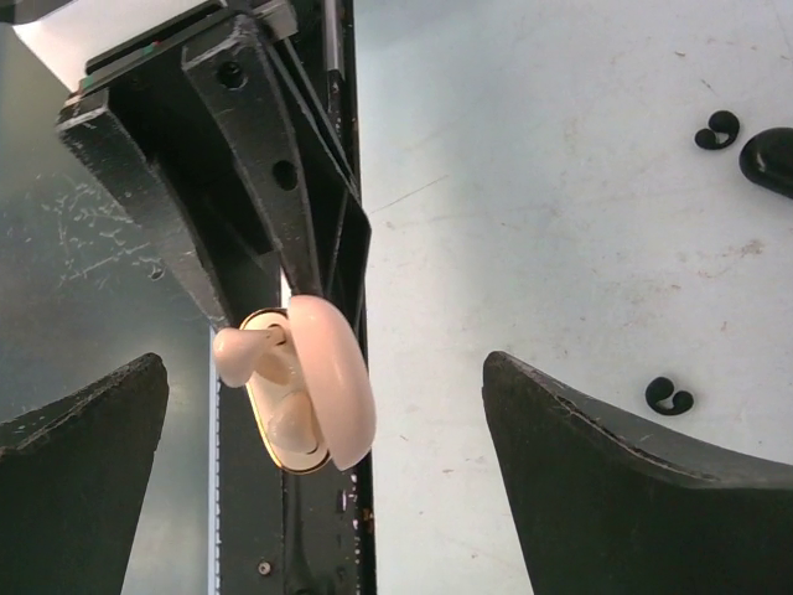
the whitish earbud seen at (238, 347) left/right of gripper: left
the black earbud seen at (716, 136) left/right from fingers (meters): right: 0.273
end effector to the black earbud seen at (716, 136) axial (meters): 0.239
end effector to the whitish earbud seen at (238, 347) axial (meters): 0.008
